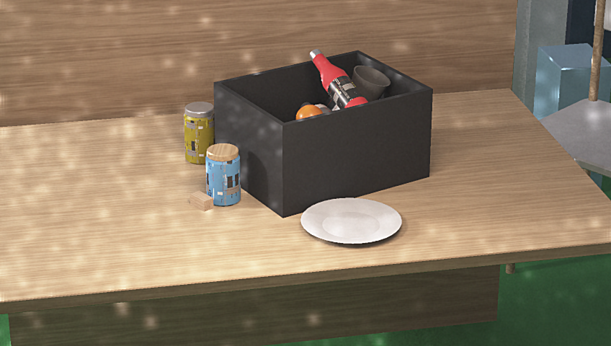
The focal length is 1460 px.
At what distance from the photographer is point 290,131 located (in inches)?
122.48

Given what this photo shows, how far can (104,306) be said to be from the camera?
154.81 inches

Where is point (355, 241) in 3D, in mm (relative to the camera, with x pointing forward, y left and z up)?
(3056, -105, -145)

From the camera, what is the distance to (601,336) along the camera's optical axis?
413.3 centimetres

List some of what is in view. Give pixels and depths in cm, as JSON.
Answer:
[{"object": "bottle", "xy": [336, 82], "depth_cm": 329.1}, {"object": "jar", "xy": [223, 174], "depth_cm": 319.9}]

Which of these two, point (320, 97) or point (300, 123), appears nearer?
point (300, 123)

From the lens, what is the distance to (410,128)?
3295 millimetres

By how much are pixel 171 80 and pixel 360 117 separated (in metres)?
0.688

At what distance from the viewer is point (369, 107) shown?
3.207 meters

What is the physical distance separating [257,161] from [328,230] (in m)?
0.238

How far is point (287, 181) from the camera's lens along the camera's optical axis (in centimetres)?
315.7

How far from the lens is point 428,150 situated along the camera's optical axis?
3349 millimetres

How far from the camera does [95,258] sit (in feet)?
9.903

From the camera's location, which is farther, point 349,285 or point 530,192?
point 349,285

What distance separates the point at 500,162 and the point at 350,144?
1.433ft

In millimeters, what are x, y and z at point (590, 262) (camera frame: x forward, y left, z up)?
(4530, -887, -279)

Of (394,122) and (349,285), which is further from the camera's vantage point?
(349,285)

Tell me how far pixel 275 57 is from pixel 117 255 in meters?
0.900
